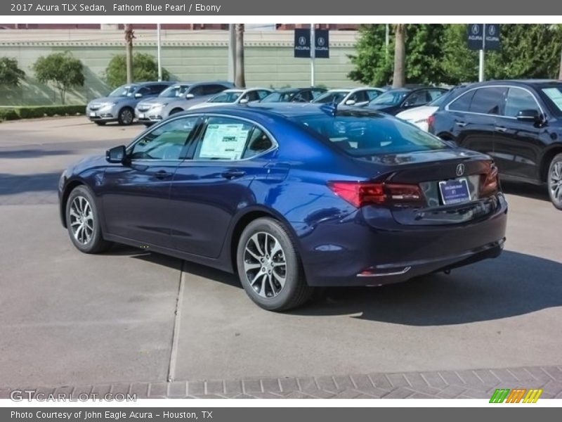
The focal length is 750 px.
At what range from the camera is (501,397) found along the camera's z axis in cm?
437

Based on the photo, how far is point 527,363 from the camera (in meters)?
4.85

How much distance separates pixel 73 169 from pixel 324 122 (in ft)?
10.0

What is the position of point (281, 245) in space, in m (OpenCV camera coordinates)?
(0.00, 0.26, 5.66)

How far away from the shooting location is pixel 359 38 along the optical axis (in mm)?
48500

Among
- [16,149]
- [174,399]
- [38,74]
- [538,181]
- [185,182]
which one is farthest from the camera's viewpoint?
[38,74]

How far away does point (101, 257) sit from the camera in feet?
25.2

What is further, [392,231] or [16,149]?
[16,149]

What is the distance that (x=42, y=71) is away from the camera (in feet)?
153

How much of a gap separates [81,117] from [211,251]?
34.1m

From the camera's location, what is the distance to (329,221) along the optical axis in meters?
5.34

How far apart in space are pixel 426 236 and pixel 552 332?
1.16m

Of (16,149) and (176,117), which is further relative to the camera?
(16,149)

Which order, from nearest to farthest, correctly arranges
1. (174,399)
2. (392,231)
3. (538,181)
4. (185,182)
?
(174,399)
(392,231)
(185,182)
(538,181)

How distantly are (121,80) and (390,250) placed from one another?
4454cm

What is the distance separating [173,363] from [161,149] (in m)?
2.68

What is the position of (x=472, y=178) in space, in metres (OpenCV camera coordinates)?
(1.50, -0.26, 5.84)

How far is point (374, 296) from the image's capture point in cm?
627

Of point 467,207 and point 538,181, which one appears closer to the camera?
point 467,207

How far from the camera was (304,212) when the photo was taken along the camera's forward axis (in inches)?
216

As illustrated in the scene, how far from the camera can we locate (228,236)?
240 inches

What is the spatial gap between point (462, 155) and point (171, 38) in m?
46.7

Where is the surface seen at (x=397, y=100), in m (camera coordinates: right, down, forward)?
(3.06, -2.90, 19.62)
